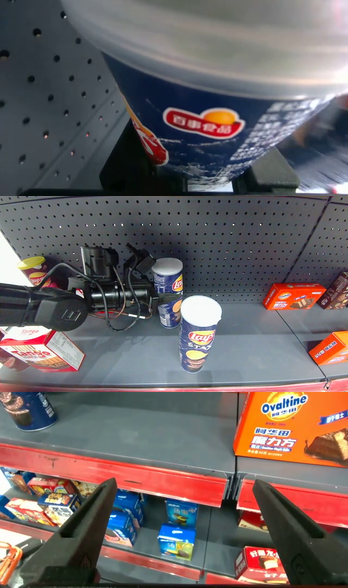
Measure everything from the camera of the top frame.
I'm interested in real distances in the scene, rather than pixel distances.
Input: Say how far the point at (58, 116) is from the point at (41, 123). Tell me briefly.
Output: That's roughly 0.7 inches.
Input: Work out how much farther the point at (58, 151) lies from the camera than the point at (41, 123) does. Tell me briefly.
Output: Something like 1.2 inches.
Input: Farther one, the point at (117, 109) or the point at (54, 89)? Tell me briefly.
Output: The more distant is the point at (117, 109).
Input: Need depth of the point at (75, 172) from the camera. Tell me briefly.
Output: About 8.7 inches from the camera.
